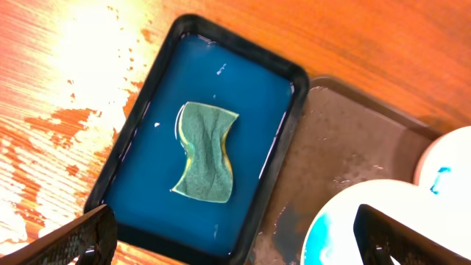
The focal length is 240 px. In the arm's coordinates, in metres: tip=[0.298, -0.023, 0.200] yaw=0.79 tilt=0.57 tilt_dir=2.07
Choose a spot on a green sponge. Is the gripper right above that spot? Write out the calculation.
Green sponge: at (204, 121)
Where the gripper would land: (206, 174)
Offset right in the image ≈ -0.002 m
Offset up in the image ≈ 0.063 m
Image right, in the arm's axes = (cos(yaw), sin(yaw)) = (cos(0.79), sin(0.79)) = (0.704, 0.710)
Image up, in the arm's axes = (-sin(yaw), cos(yaw)) = (-0.710, 0.704)
Move = offset right · image right + offset up · image up = -0.002 · (0.704, 0.710) + 0.063 · (-0.710, 0.704) = (-0.046, 0.043) m
Target = tip + move = (0.298, -0.023) + (-0.046, 0.043) = (0.252, 0.020) m
Distance to move = √((-0.046)² + 0.043²) = 0.063 m
Lined up (within 0.02 m)? 0.063 ≥ 0.02, so no
